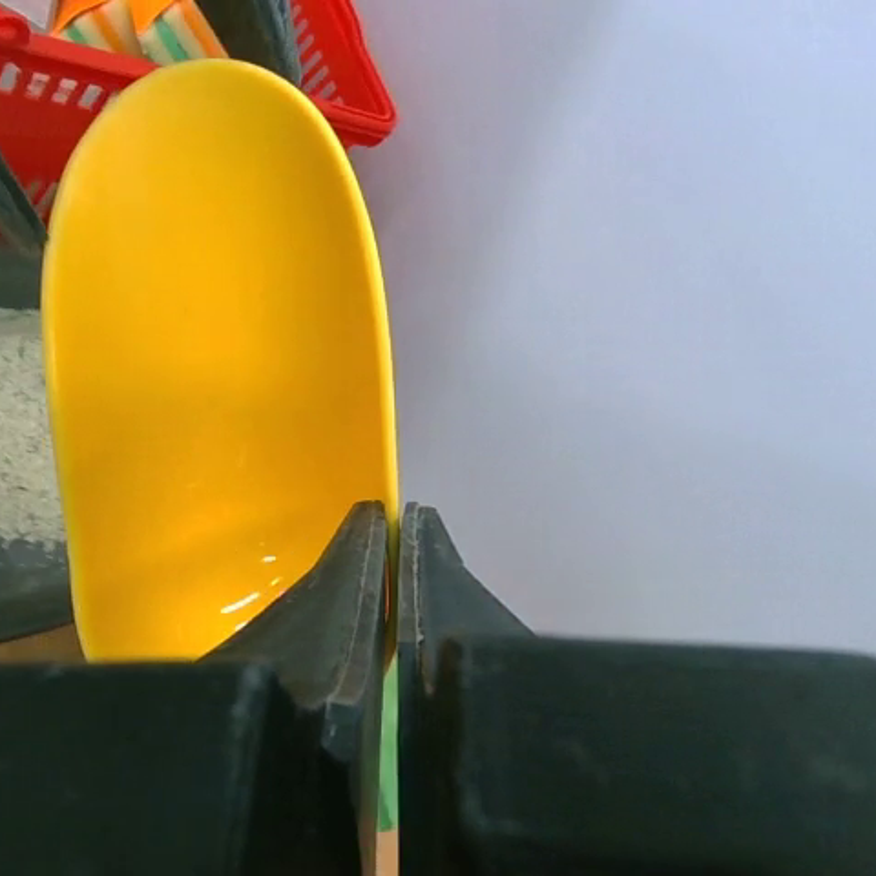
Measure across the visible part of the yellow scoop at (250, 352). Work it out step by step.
Physical size ≈ 6.1 cm
Edges: (47, 374), (390, 338)
Size in the image = √((390 - 47)² + (374 - 338)²) = 345 px
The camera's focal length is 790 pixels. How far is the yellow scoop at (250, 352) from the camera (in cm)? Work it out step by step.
Distance = focal length × physical size / size in the image = 790 × 6.1 / 345 = 14.0 cm
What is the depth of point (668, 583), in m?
0.547
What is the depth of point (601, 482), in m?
0.577
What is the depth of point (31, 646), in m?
0.493
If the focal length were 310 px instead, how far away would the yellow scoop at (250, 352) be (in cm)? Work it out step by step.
Distance = focal length × physical size / size in the image = 310 × 6.1 / 345 = 5.5 cm
